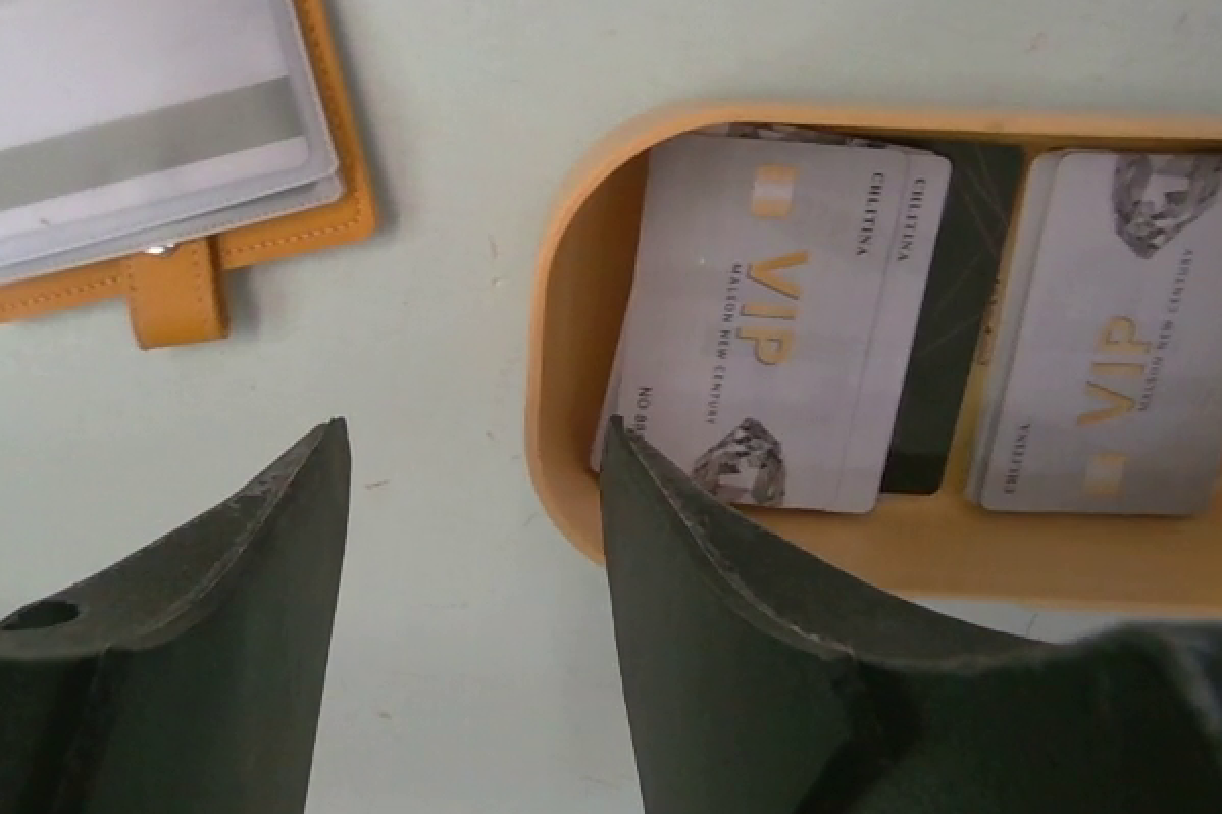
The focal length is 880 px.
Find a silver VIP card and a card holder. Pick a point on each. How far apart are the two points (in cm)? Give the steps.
Silver VIP card: at (1167, 235), depth ~ 19.2 cm
Card holder: at (164, 280), depth ~ 20.4 cm
Difference in the image plane ~ 22.5 cm
Depth difference = 20.4 - 19.2 = 1.2 cm
Straight-line distance = sqrt(difference in the image plane**2 + depth difference**2) = sqrt(22.5**2 + 1.2**2) = 22.5 cm
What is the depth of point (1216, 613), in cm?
18.9
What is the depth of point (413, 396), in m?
0.222
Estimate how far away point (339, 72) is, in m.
0.193
